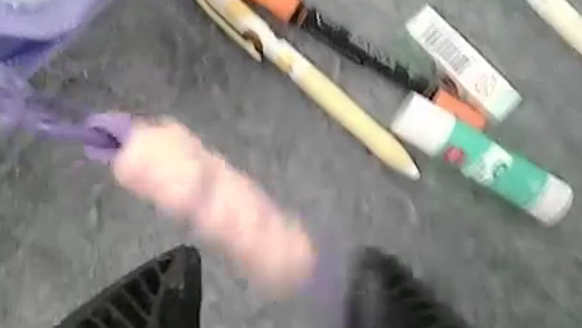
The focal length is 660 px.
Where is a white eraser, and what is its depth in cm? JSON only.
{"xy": [459, 61], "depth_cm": 29.2}
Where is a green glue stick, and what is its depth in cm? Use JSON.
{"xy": [484, 161], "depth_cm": 28.4}
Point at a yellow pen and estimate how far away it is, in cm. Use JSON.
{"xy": [313, 94], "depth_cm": 29.2}
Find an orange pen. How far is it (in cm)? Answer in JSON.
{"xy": [285, 2], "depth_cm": 29.5}
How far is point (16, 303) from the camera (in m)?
0.27
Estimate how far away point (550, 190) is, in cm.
28.5
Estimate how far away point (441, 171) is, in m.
0.30
